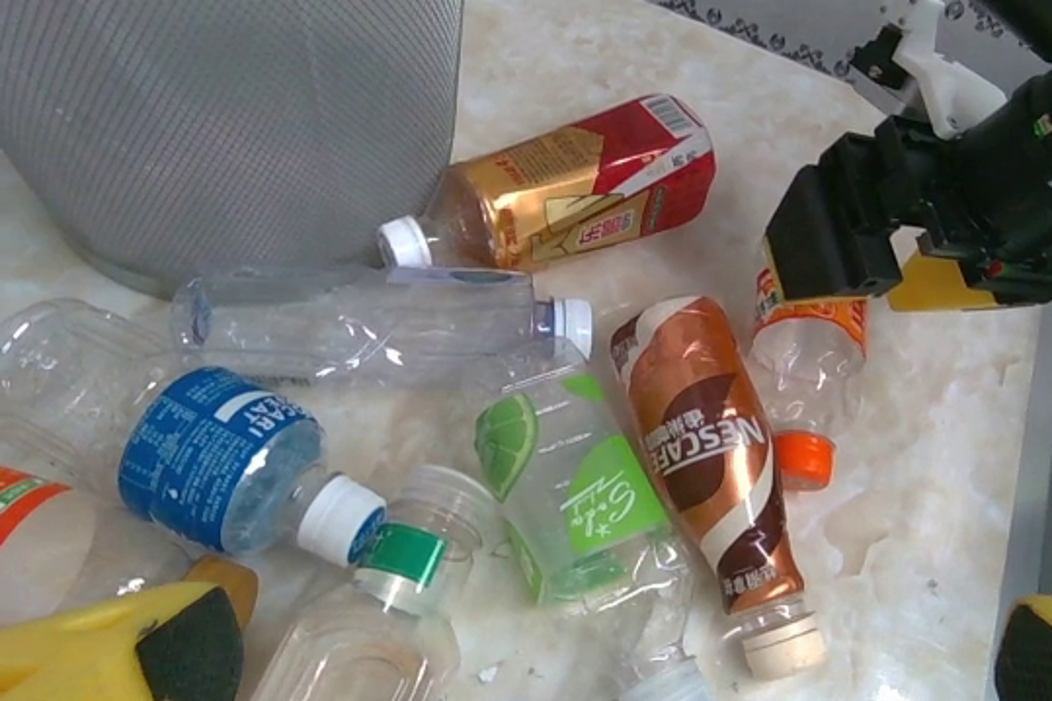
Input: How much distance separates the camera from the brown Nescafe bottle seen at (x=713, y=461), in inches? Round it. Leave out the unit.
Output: 12
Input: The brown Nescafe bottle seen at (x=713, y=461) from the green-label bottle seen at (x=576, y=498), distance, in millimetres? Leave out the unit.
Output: 61
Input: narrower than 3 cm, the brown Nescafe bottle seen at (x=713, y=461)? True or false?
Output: False
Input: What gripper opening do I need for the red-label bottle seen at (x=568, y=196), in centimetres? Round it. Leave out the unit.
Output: 6
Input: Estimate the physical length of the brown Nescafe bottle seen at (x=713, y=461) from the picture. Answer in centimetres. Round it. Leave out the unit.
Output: 16
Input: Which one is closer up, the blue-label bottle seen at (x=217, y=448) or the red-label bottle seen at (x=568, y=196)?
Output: blue-label bottle
